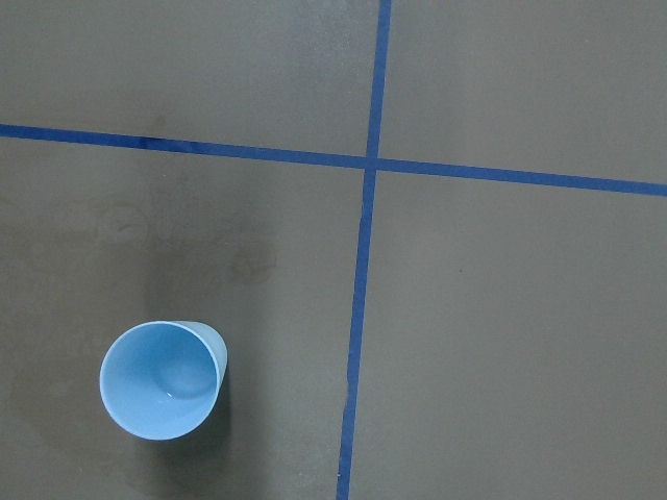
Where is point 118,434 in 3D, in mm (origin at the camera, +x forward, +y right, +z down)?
(395, -178, 154)

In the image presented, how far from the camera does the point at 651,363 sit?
0.41 meters

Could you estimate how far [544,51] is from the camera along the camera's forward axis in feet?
1.36

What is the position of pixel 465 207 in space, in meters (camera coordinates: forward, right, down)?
(0.409, 0.112, -0.034)

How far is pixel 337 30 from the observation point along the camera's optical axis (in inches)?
16.12

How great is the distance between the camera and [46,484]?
391 millimetres

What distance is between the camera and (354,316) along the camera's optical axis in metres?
0.40

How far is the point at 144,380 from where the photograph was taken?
366 millimetres

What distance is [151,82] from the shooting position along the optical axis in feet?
1.32

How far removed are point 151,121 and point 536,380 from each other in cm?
39.1

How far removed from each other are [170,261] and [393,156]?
20.7cm

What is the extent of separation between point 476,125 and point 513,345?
190mm

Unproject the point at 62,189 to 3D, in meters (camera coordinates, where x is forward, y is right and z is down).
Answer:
(0.397, -0.225, -0.049)

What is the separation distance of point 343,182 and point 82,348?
25.5 centimetres

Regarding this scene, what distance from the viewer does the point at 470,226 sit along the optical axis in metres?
0.41

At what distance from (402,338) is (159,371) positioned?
7.86 inches

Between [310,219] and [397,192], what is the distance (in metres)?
0.08

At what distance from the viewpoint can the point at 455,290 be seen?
1.335 feet
